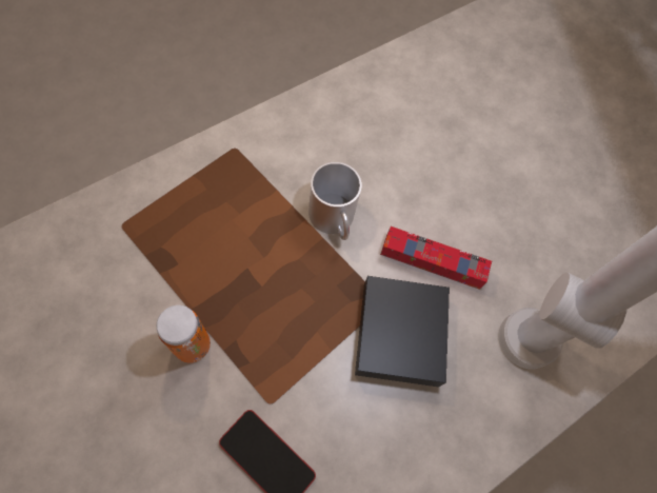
**Question:** Could you tell me how far apart the jar located at (183,333) and the mug located at (334,191) really are? A rough figure will do. Write numbers in words.
**Answer:** forty-one centimetres

**Question:** Could you tell me how far apart pixel (586,211) and the box located at (436,257) really are? A rough figure will do. Write numbers in words.
**Answer:** thirty-five centimetres

**Question:** Could you tell me how far apart pixel (54,137) and pixel (443,289) really are? A rough figure will do. Write numbers in words.
**Answer:** one hundred fifty-eight centimetres

**Question:** Could you tell me how far apart pixel (617,414) and pixel (345,157) really are? A rough figure will do. Write numbers in words.
**Answer:** one hundred twenty-four centimetres

**Question:** Could you tell me how far apart pixel (112,330) and pixel (445,93) really are? A rough figure will do. Write numbers in words.
**Answer:** eighty-two centimetres

**Question:** Which has the larger distance to the camera, the mug located at (334,191) or pixel (54,137)?
**Answer:** pixel (54,137)

**Question:** distance camera the jar located at (183,333)
A rough figure will do. Write numbers in words.
**Answer:** seventy-six centimetres

